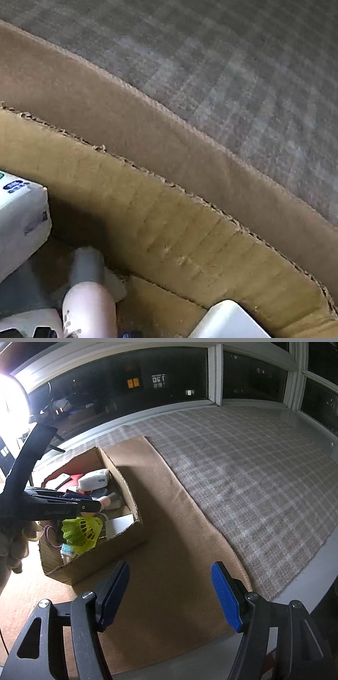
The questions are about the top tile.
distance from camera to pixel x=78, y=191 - 149 mm
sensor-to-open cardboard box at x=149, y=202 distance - 144 mm
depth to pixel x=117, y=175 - 140 mm
